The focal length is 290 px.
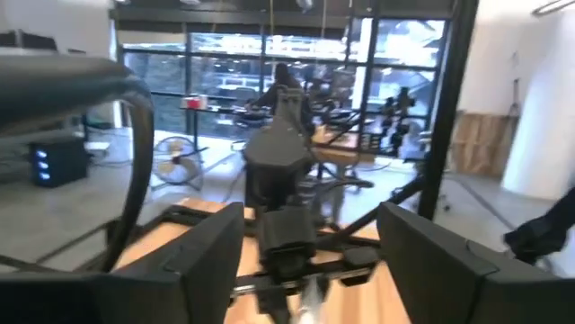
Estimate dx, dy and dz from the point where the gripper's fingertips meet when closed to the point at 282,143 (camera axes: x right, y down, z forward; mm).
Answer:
(-18, -42, 212)

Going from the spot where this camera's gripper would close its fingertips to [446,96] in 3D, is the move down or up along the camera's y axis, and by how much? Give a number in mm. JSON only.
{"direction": "up", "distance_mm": 172}

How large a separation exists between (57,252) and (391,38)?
4.53m

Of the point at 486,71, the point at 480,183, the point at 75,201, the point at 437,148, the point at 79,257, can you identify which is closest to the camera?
the point at 437,148

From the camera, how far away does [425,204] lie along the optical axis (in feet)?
2.35

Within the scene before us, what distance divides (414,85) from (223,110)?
2.91m

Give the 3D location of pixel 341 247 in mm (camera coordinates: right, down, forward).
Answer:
(144, 228, 799)

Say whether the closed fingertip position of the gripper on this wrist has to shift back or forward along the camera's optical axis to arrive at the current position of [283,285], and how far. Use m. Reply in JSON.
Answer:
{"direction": "forward", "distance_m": 0.188}

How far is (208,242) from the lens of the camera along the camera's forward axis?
71 millimetres

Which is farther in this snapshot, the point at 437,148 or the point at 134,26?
the point at 134,26

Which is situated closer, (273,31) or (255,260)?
(255,260)

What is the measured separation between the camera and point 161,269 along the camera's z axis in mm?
58

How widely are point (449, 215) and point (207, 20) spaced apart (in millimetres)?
4338

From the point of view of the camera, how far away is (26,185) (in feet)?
10.25

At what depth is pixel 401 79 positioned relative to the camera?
4222mm

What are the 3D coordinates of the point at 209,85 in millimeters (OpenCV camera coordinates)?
(-1275, -1261, 4656)

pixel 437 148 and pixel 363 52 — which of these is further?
pixel 363 52

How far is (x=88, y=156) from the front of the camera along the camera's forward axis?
3503 mm

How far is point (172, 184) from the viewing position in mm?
3451

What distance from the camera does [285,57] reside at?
170.82 inches

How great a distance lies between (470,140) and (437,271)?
17.094 feet

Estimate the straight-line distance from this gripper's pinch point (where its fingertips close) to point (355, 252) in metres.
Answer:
0.24

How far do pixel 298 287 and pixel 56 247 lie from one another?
254.7cm

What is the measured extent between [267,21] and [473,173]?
395.5cm

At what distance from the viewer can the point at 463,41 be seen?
614mm

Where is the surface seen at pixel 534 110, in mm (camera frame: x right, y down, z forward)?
(3187, -709, 3746)

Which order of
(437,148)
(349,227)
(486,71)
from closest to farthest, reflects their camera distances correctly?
1. (437,148)
2. (349,227)
3. (486,71)
